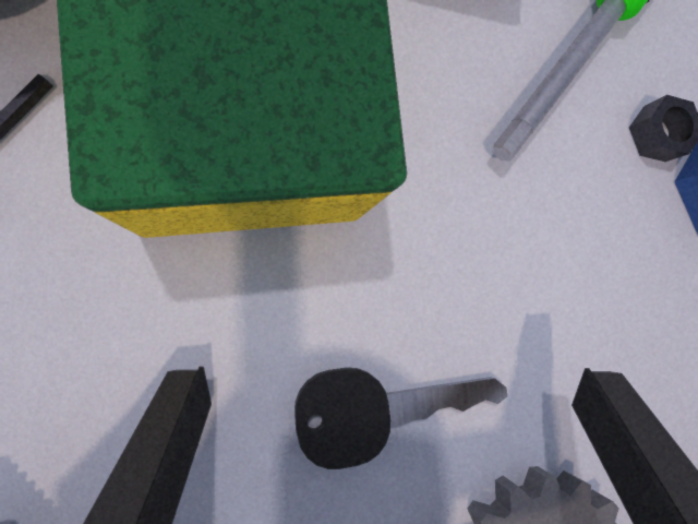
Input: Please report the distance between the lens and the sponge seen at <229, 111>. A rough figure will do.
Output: Looks like 8 centimetres.
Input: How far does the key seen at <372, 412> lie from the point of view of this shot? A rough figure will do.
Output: Approximately 12 centimetres.
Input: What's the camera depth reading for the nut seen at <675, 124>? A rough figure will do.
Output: About 14 centimetres.
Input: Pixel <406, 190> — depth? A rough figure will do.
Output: 13 centimetres.
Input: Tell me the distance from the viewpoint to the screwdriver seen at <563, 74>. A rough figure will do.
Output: It's 13 centimetres away.
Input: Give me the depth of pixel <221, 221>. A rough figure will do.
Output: Roughly 10 centimetres from the viewpoint.
